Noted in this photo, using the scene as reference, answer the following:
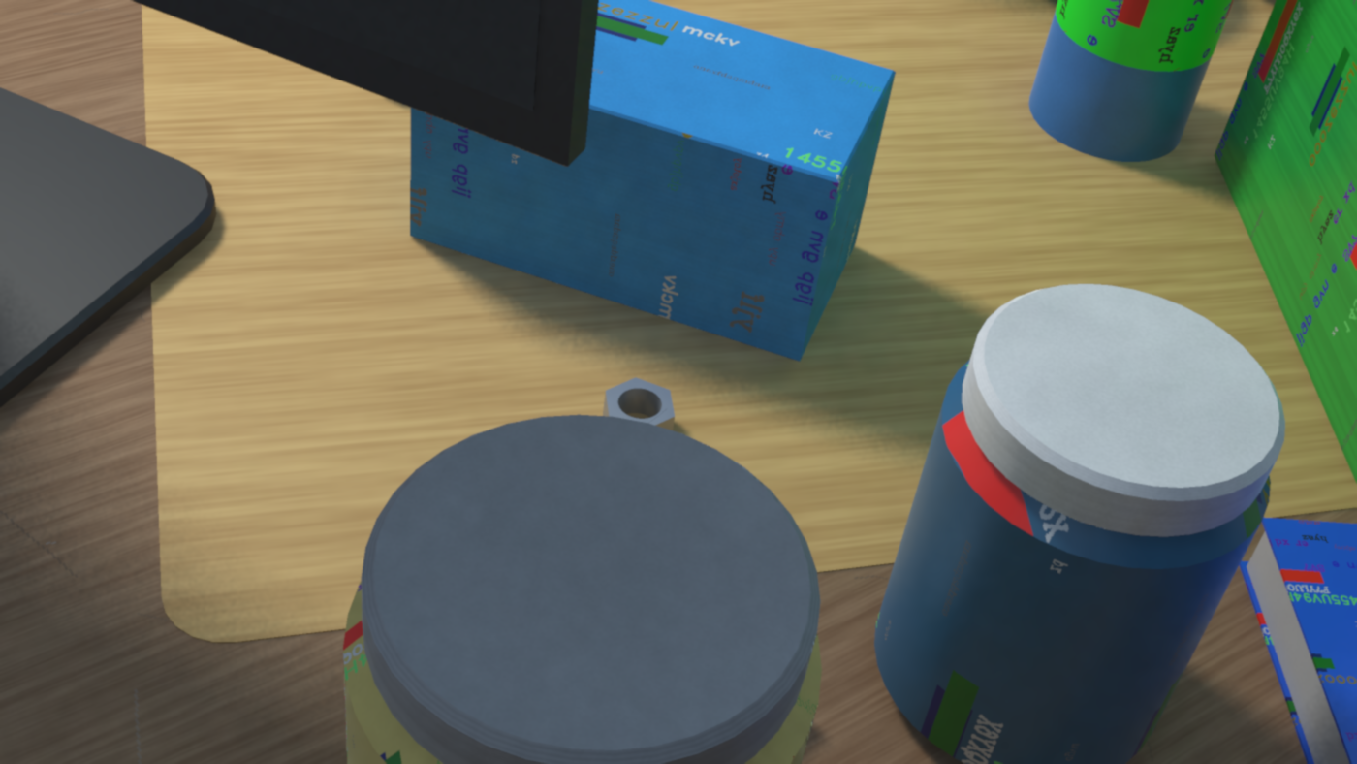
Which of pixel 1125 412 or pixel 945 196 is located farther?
pixel 945 196

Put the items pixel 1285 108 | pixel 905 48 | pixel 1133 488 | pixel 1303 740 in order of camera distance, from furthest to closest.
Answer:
pixel 905 48
pixel 1285 108
pixel 1303 740
pixel 1133 488

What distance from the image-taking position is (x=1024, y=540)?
36.1 cm

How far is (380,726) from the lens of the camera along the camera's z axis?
27.1 cm

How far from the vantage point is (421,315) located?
52.0 cm

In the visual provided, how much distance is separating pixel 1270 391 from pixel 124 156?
366mm

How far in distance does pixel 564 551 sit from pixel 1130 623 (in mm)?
151

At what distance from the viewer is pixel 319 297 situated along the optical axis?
521 millimetres

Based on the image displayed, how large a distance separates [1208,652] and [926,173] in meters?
0.221

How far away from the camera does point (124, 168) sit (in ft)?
1.776

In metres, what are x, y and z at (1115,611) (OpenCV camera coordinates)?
(0.096, 0.050, 0.365)

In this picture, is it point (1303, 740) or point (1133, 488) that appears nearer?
point (1133, 488)

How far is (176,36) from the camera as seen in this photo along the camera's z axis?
619mm

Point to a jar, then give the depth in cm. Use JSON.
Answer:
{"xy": [1075, 525], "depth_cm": 35.7}

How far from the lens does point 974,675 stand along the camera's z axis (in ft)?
1.290

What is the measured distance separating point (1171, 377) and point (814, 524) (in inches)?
5.15

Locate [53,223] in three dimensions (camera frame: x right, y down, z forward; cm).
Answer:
(-19.4, -4.9, 51.7)

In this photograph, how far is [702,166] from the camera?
489 millimetres
